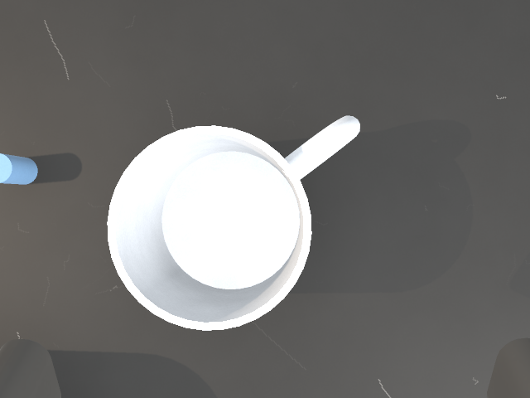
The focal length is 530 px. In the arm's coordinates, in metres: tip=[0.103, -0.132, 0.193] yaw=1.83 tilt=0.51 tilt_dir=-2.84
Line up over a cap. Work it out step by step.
Cap: pixel (9, 169)
Spot straight below the gripper: (283, 274)
Offset right in the image ≈ -0.130 m
Offset up in the image ≈ 0.053 m
Image right, in the arm's axes = (cos(yaw), sin(yaw)) = (cos(1.83), sin(1.83)) = (-0.256, 0.967)
Image up, in the arm's axes = (-sin(yaw), cos(yaw)) = (-0.967, -0.256)
Move = offset right × image right + offset up × image up = -0.130 × (-0.256, 0.967) + 0.053 × (-0.967, -0.256) = (-0.018, -0.139) m
Goal = tip + move = (0.103, -0.132) + (-0.018, -0.139) = (0.085, -0.271) m
Distance to move = √((-0.018)² + (-0.139)²) = 0.140 m
Already lined up (within 0.02 m)? 0.140 ≥ 0.02, so no
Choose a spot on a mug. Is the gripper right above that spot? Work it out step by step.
Mug: pixel (216, 223)
Spot straight below the gripper: (283, 274)
Offset right in the image ≈ -0.034 m
Offset up in the image ≈ 0.027 m
Image right, in the arm's axes = (cos(yaw), sin(yaw)) = (cos(1.83), sin(1.83)) = (-0.256, 0.967)
Image up, in the arm's axes = (-sin(yaw), cos(yaw)) = (-0.967, -0.256)
Move = offset right × image right + offset up × image up = -0.034 × (-0.256, 0.967) + 0.027 × (-0.967, -0.256) = (-0.017, -0.040) m
Goal = tip + move = (0.103, -0.132) + (-0.017, -0.040) = (0.086, -0.172) m
Distance to move = √((-0.017)² + (-0.040)²) = 0.043 m
Lined up (within 0.02 m)? 0.043 ≥ 0.02, so no
